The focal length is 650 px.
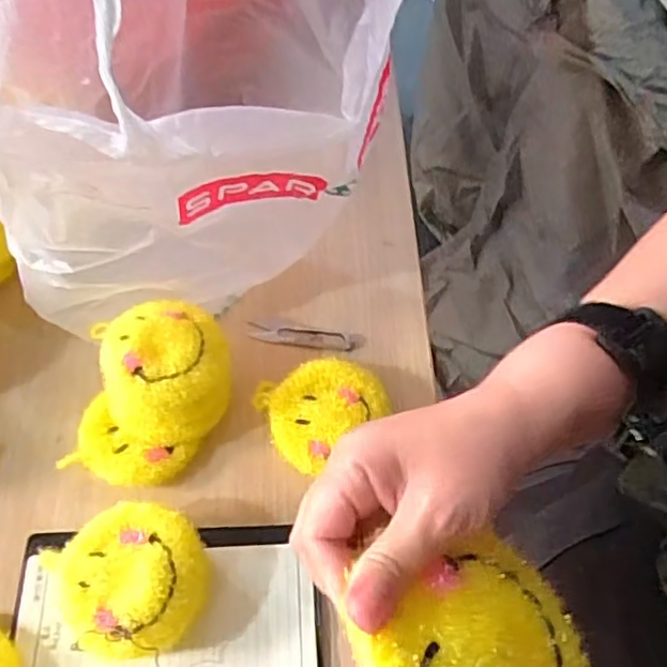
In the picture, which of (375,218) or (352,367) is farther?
(375,218)

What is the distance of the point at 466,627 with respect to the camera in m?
0.262

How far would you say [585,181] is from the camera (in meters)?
0.905

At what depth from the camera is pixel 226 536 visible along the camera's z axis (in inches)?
23.52

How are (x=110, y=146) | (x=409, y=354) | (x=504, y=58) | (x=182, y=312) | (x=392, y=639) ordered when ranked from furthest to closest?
1. (x=504, y=58)
2. (x=409, y=354)
3. (x=182, y=312)
4. (x=110, y=146)
5. (x=392, y=639)

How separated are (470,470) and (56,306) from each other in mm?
473

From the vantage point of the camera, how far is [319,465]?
59.3cm

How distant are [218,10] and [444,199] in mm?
1098

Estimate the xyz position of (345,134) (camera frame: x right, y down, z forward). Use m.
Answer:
(0.009, -0.145, 0.476)

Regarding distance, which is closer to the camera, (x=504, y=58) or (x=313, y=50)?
(x=313, y=50)

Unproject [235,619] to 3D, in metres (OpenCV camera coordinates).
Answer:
(-0.084, 0.244, 0.562)

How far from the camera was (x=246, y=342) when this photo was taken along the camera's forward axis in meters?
0.703

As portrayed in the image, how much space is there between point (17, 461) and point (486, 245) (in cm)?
85.0

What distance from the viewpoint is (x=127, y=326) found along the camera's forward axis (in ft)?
1.982

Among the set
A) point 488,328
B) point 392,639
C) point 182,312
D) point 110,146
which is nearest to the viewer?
point 392,639

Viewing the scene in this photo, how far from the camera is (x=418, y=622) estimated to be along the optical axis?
10.25 inches

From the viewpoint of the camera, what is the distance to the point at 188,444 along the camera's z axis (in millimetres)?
616

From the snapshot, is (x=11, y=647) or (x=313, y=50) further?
(x=313, y=50)

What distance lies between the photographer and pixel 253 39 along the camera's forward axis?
2.532 ft

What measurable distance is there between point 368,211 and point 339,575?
0.542 meters

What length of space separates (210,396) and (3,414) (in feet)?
0.739

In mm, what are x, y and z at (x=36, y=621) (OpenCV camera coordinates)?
(-249, 242, 550)

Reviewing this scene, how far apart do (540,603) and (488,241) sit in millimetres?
949
